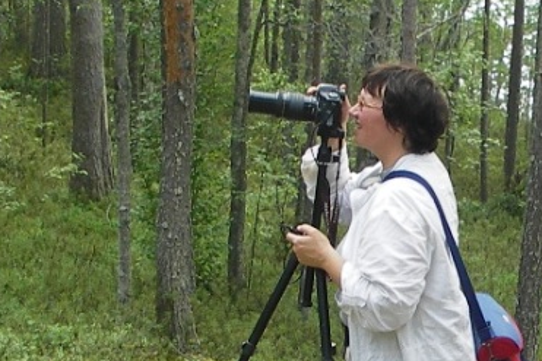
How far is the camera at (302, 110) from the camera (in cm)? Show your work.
Opposite edges: (248, 110), (341, 110)
Real span ≈ 36.6 cm
Span in the image = 341 − 248 = 93 px
Focal length ≈ 900 px
Distance from the camera = focal length × real span / span in the image = 900 × 36.6 / 93 = 354.2 cm
